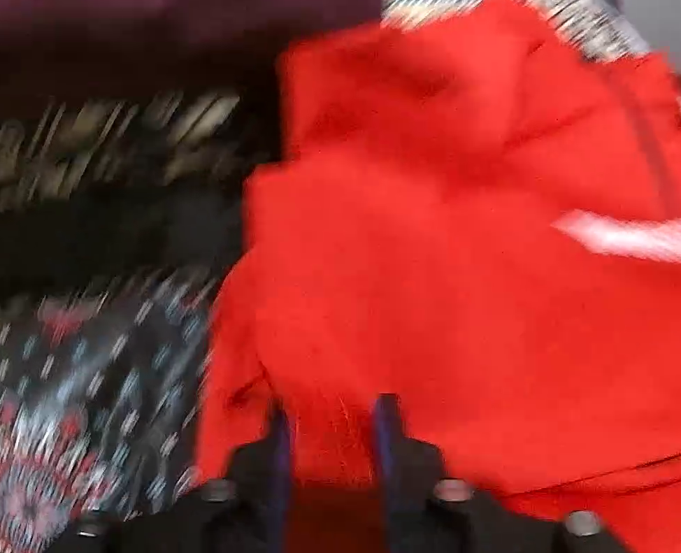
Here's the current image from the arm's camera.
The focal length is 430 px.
Prompt: Give the pixel coordinates of a black patterned cloth. If it isn't there, say "absent".
Response: (40,409)

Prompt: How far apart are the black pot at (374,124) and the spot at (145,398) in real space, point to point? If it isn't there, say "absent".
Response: absent

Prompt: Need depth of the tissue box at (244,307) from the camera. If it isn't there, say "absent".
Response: absent

